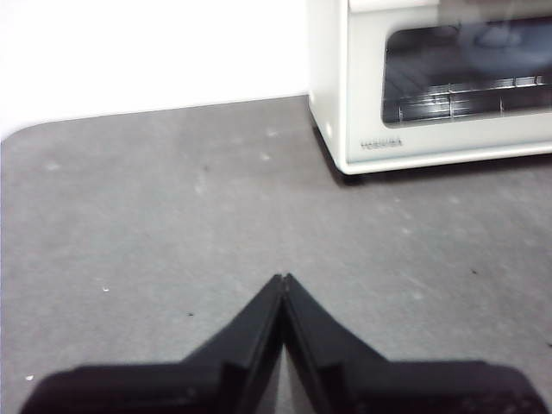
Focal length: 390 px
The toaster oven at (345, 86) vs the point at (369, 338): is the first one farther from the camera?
Yep.
